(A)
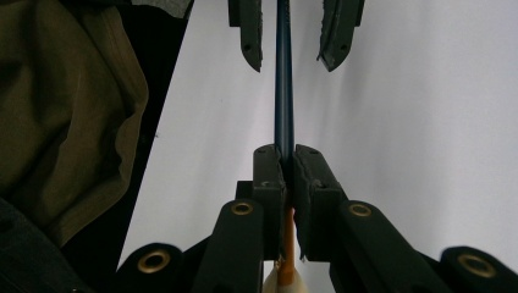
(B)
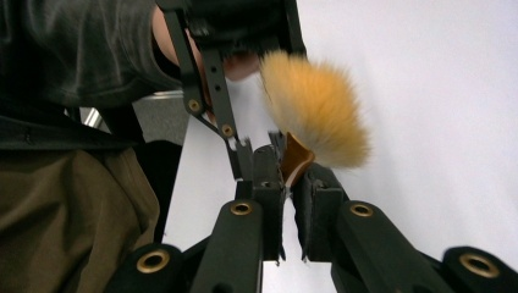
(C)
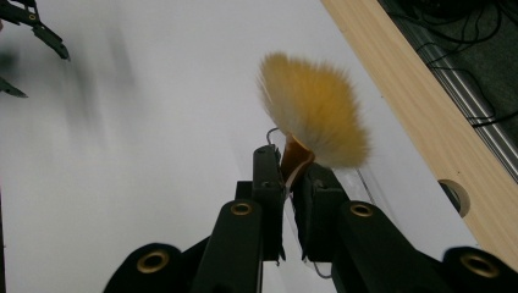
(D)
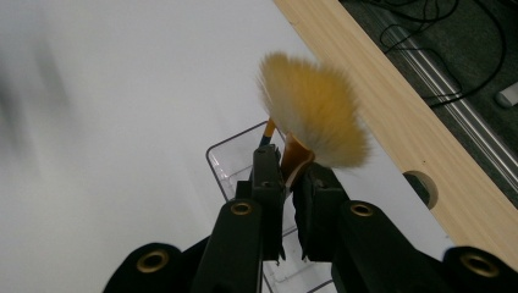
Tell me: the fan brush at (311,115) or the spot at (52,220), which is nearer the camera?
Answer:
fan brush at (311,115)
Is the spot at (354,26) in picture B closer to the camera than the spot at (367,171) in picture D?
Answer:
No.
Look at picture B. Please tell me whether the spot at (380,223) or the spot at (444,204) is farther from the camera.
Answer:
spot at (444,204)
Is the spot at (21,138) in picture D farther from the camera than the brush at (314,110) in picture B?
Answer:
Yes.
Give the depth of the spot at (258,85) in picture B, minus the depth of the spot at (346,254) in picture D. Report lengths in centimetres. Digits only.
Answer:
26.9
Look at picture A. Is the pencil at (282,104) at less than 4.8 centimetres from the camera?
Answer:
No.
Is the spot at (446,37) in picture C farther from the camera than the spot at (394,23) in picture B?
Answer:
Yes.
